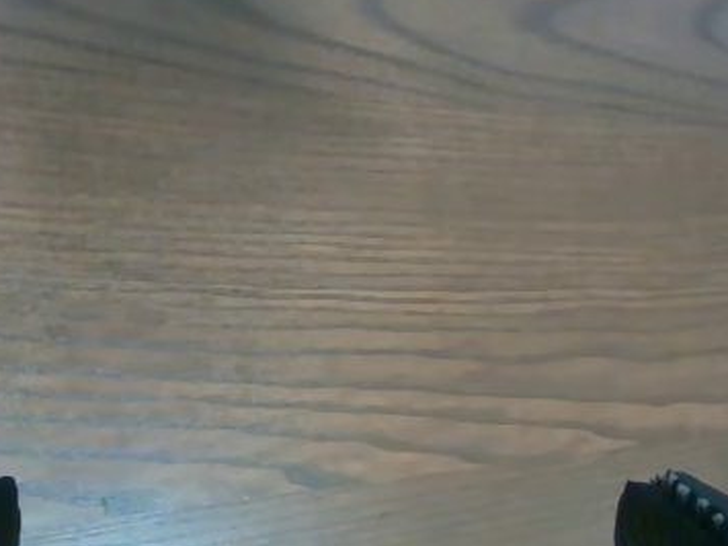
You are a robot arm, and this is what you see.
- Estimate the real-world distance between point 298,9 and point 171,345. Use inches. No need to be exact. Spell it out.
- Seven inches.
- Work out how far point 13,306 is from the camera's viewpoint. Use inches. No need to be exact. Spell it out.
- Ten inches.
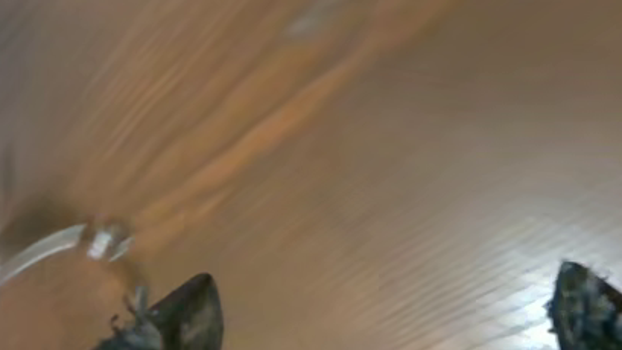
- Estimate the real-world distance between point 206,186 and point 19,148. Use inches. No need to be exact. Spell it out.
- Seven inches.
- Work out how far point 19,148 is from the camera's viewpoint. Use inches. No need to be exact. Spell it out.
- Seventeen inches.
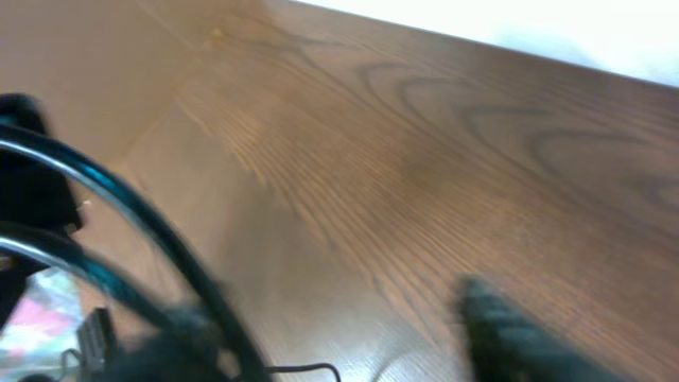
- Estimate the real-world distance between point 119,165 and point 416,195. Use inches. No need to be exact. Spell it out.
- Thirty-two inches.
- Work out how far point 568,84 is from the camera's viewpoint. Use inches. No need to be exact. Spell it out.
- Fifteen inches.
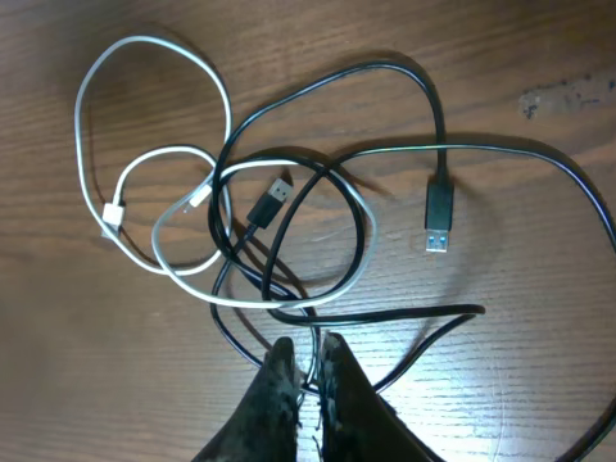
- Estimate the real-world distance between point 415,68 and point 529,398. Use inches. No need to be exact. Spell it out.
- Eight inches.
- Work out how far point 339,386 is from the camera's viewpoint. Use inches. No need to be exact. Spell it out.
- Three inches.
